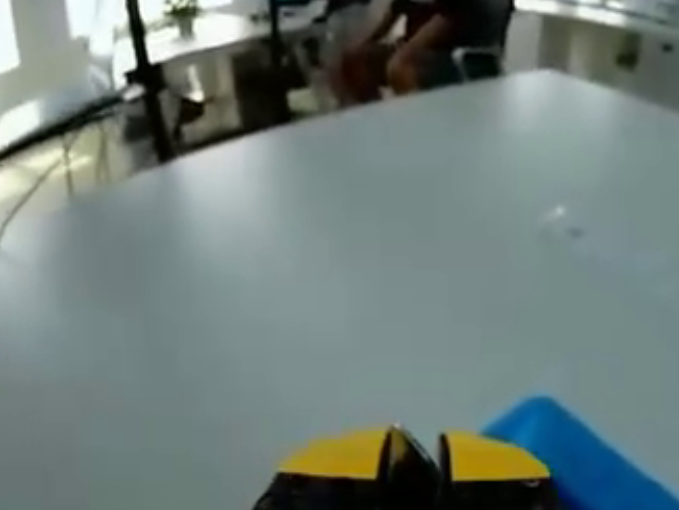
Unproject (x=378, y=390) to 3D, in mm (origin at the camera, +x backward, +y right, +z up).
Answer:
(-282, 23, -90)

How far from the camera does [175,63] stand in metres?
1.695

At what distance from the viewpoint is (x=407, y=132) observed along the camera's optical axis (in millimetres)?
633

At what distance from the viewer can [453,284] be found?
355 millimetres

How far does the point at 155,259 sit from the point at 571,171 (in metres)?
0.497

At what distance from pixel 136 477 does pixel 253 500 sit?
0.082 m

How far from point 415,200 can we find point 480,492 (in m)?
0.414

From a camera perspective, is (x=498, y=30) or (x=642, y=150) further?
(x=498, y=30)

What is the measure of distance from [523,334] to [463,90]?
0.631 m

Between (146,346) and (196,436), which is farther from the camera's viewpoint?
(146,346)

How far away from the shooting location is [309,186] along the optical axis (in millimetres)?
522

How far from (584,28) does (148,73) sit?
2835mm

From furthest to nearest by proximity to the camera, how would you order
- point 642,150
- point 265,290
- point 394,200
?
point 642,150, point 394,200, point 265,290

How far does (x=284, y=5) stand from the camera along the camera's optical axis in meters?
1.501

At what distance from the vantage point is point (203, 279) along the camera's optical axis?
0.397m

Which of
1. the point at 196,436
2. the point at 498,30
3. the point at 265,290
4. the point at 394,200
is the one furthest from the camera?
the point at 498,30

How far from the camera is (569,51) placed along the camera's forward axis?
246.4cm

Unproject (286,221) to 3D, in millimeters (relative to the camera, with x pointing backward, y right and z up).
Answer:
(-463, -56, 34)

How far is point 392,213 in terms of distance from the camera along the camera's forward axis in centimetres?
45.3

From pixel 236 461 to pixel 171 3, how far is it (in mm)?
2796

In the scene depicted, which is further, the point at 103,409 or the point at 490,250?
the point at 490,250

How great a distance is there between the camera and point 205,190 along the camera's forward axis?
0.547 m

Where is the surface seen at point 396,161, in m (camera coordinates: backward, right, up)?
(-0.553, 0.072, 0.120)
